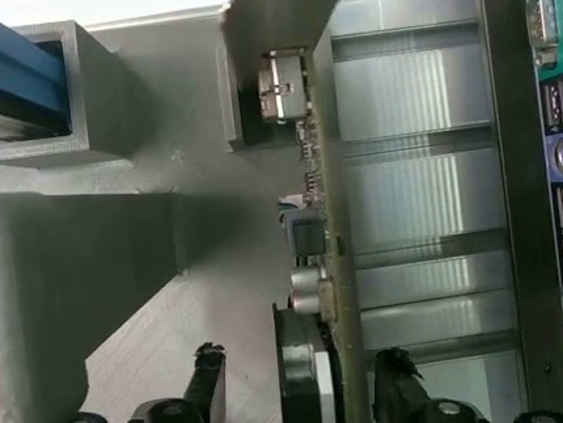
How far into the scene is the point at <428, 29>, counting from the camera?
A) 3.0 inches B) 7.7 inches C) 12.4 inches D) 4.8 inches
B
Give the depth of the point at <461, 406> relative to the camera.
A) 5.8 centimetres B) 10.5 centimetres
B
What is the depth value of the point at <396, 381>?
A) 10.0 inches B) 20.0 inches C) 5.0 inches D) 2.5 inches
C
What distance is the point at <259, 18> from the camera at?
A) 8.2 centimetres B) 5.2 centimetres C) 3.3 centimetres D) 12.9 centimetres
A
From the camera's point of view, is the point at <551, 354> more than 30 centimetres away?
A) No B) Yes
A
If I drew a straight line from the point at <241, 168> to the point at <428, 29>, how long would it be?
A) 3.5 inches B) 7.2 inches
A
